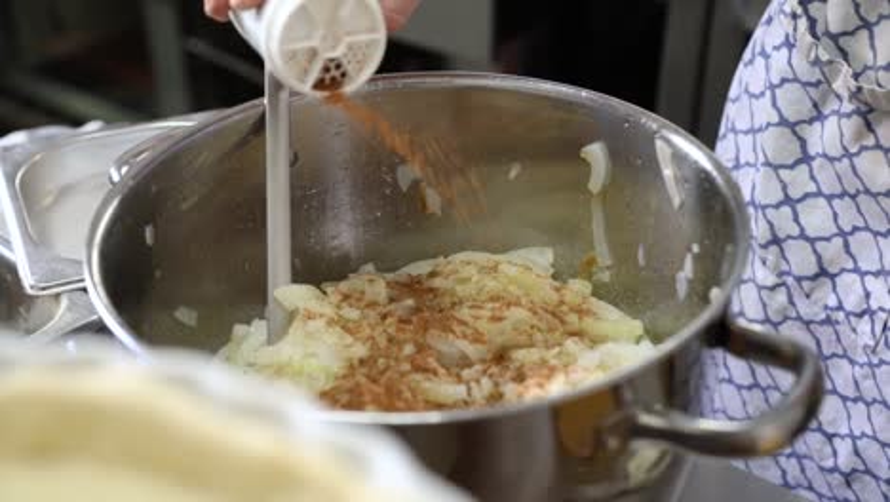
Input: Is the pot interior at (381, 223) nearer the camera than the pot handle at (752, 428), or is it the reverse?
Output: pot handle
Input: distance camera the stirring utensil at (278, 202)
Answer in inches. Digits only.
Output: 38.3
